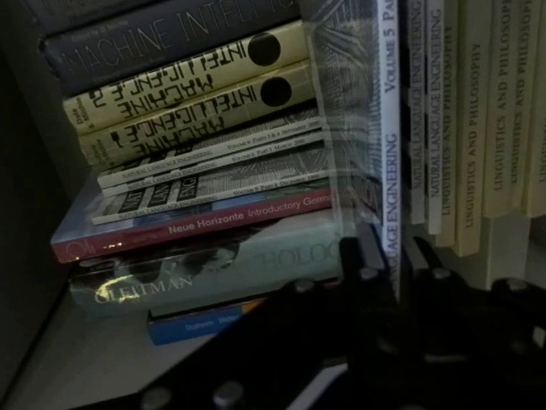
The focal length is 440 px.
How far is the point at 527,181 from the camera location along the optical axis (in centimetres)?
18.5

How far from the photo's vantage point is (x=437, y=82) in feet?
0.510

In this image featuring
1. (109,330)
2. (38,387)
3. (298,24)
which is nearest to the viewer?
(298,24)

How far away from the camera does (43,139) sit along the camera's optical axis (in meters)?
0.496

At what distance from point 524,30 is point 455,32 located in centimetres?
2.7

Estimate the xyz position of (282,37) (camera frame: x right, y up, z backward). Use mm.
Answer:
(7, 120, -316)

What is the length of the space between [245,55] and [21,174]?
269 mm

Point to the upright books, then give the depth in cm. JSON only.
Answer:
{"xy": [391, 109], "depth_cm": 13.4}

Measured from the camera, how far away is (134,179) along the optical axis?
13.53 inches

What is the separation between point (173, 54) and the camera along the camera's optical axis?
319 mm

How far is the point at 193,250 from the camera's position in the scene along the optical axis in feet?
1.029

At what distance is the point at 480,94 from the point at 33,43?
1.450 feet

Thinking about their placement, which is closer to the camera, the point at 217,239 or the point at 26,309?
the point at 217,239

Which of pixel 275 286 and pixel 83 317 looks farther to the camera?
pixel 83 317

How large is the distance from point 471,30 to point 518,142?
0.052 metres

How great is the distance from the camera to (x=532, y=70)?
0.164 metres

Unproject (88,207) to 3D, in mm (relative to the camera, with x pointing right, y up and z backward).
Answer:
(-140, -2, -347)

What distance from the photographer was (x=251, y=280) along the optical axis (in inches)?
12.77
